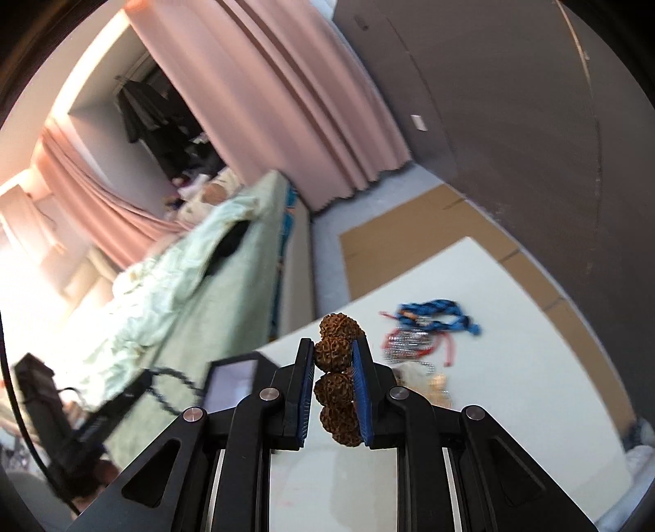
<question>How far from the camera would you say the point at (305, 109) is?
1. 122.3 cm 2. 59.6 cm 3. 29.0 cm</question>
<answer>1.</answer>
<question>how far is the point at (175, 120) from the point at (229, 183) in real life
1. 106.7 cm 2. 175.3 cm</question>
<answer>1.</answer>
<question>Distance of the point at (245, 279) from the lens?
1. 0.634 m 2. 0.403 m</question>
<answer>1.</answer>
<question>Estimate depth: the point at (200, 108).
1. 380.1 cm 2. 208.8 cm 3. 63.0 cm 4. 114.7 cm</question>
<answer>4.</answer>
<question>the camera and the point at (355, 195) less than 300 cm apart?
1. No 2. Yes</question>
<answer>2.</answer>
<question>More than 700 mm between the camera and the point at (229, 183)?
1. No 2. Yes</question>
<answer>2.</answer>
